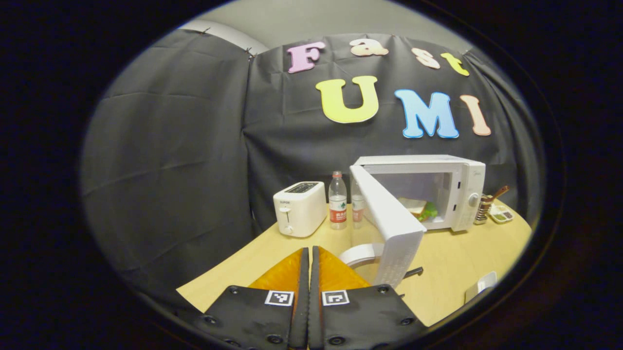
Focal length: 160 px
> Please report how much more distance separates the camera from pixel (215, 169) than from the toaster at (299, 208). Measure in inches. No need to be exact. Use a full sentence.
Behind the toaster at (299, 208), at a greater camera distance, sits pixel (215, 169), by 8 inches.
> Tell me: pixel (397, 144) or pixel (295, 181), which is nearer the camera? Use a full sentence.
In the depth comparison of pixel (397, 144) and pixel (295, 181), the closer one is pixel (397, 144).
> How far is the bottle at (336, 201) from me, looking through this camera in inches? No need to be exact. Use a full sentence.
In this image, the depth of the bottle at (336, 201) is roughly 22 inches.
